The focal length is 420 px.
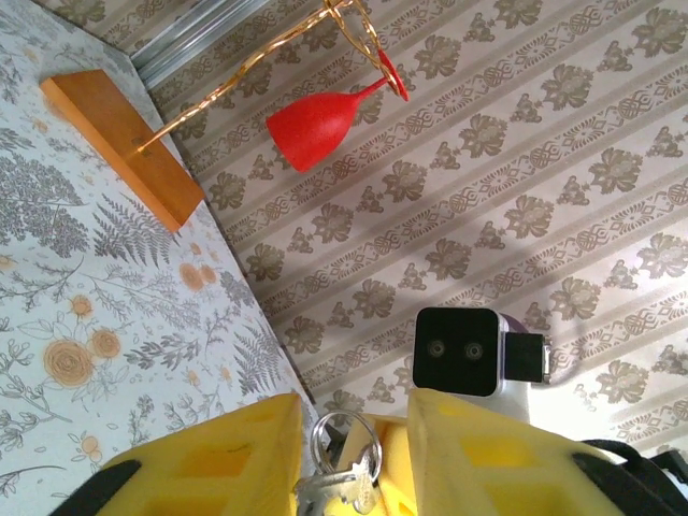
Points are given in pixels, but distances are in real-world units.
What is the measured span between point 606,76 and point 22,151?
2.386 ft

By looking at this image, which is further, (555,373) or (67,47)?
(555,373)

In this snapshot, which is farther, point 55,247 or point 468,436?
point 55,247

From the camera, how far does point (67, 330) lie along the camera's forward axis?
33.9 centimetres

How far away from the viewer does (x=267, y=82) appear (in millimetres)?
699

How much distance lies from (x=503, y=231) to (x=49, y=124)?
0.60 meters

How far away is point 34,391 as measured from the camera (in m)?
0.29

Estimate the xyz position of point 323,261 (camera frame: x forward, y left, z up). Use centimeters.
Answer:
(69.6, 4.1, -0.5)

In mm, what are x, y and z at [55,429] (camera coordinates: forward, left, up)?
(293, 207, -121)

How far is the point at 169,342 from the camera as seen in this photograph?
1.444 feet

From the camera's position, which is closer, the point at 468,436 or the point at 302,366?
the point at 468,436

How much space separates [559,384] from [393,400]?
0.26m

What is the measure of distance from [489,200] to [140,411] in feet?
1.75

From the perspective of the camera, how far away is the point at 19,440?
27.0 centimetres

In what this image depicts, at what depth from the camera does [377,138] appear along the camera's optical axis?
0.67m

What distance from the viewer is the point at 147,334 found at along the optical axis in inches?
16.42

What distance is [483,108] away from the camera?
24.89 inches
